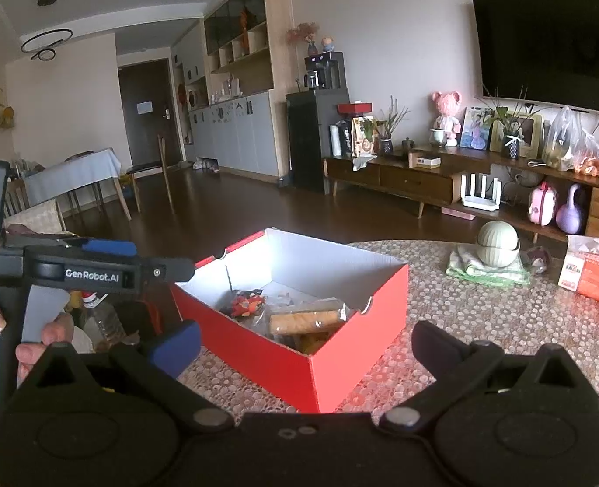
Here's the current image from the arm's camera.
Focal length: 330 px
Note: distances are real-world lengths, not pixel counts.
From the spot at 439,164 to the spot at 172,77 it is 484 cm.
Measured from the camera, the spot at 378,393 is 34 cm away.
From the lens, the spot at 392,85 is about 218 cm away.
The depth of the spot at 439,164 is 185 cm.
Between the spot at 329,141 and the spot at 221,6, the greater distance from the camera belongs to the spot at 221,6.
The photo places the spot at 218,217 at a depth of 261 cm.
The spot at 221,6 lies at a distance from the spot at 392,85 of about 262 cm.
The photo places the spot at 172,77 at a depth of 477 cm.
